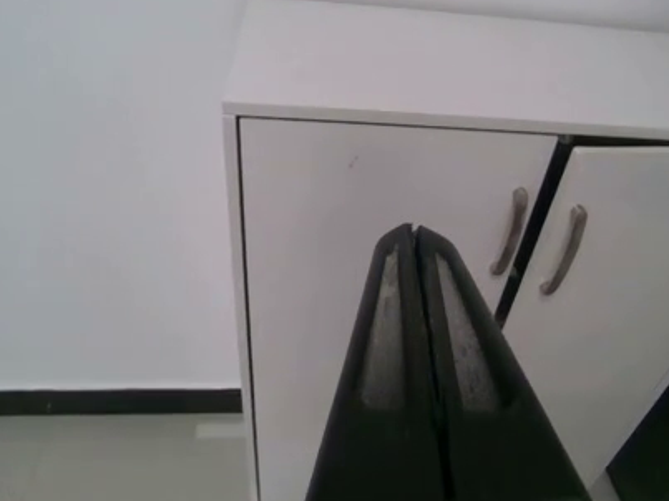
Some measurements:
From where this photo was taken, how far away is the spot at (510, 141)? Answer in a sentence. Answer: The camera is separated from the spot at (510, 141) by 38.7 cm.
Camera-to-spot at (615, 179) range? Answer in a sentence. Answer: The camera's distance to the spot at (615, 179) comes out to 41.6 cm.
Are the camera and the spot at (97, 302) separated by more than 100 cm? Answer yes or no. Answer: No
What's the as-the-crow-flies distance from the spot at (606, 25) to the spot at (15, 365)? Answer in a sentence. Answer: The 3D distance between the spot at (606, 25) and the spot at (15, 365) comes to 98.8 cm.
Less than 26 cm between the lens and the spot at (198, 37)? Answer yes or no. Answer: No
